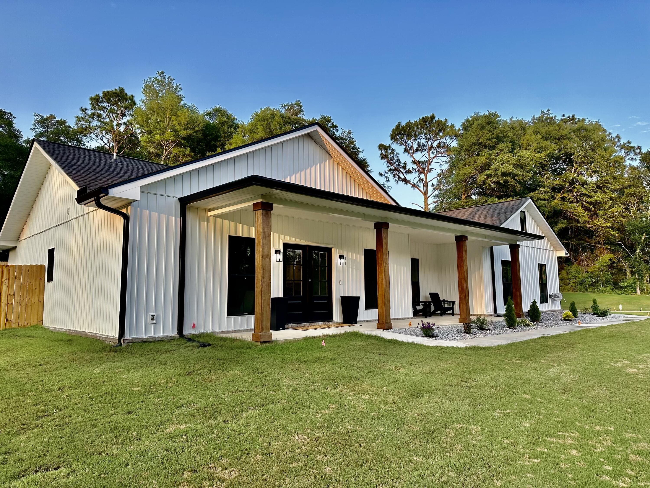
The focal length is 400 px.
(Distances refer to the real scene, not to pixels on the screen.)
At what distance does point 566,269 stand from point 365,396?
28473 millimetres

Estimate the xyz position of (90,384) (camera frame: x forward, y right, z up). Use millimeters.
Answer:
(4359, -2573, -1540)

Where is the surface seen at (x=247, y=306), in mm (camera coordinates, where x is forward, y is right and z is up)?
(8664, -1692, -1362)

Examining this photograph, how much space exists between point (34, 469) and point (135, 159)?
31.0 feet

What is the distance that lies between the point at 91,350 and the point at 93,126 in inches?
1077

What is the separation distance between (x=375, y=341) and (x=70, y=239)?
7.46 metres

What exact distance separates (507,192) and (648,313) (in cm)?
1359

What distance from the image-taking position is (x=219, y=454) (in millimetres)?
2777

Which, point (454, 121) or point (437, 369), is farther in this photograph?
point (454, 121)

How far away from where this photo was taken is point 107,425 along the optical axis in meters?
3.24

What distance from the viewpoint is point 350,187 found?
38.4 feet

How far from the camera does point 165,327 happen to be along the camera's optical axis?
7.29 m

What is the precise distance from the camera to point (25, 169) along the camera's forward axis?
1102 centimetres

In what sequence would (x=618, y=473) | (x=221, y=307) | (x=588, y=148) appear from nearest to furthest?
1. (x=618, y=473)
2. (x=221, y=307)
3. (x=588, y=148)

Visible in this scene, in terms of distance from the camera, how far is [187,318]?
7621mm

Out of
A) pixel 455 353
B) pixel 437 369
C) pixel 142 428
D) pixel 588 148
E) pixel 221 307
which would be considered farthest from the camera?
pixel 588 148

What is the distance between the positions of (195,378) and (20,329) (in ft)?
26.3

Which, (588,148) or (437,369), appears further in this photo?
(588,148)

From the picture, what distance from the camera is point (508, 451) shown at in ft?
9.50

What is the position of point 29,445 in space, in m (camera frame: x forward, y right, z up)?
(2.87, -2.13, -1.45)

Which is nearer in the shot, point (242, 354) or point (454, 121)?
point (242, 354)

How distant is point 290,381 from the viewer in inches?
184

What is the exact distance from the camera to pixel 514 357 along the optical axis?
20.9 ft
